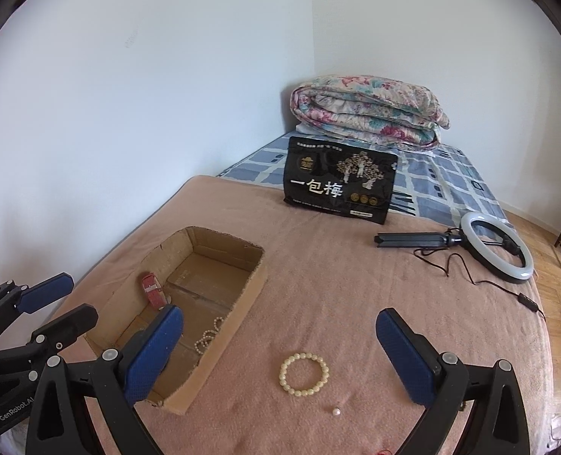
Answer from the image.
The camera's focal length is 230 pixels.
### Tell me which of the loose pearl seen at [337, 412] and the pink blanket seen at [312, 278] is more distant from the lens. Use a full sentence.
Of the loose pearl seen at [337, 412] and the pink blanket seen at [312, 278], the one sitting further away is the pink blanket.

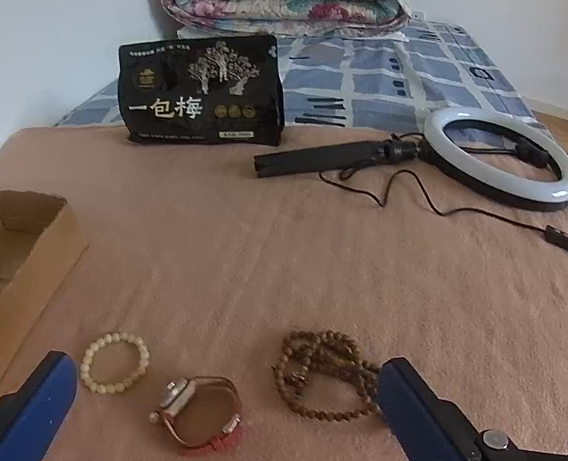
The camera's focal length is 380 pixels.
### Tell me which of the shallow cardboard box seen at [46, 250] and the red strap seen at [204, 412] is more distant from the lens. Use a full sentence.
Of the shallow cardboard box seen at [46, 250] and the red strap seen at [204, 412], the one sitting further away is the shallow cardboard box.

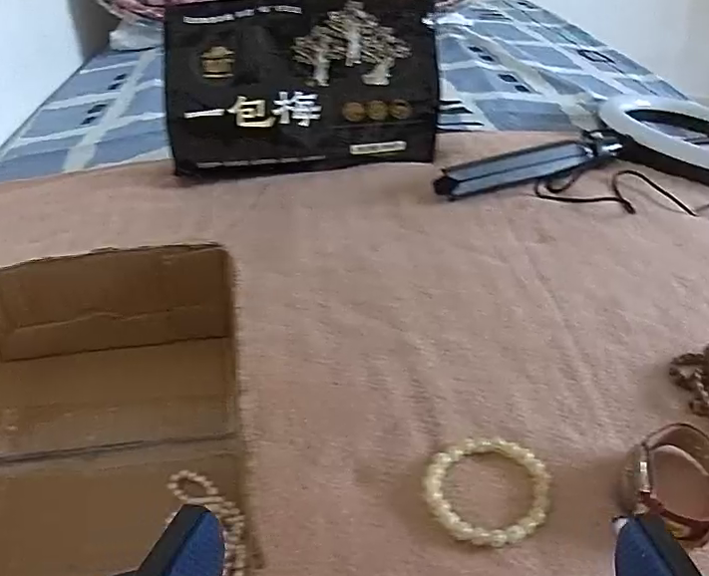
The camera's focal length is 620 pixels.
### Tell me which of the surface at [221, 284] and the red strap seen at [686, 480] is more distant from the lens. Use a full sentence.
Of the surface at [221, 284] and the red strap seen at [686, 480], the one sitting further away is the surface at [221, 284].

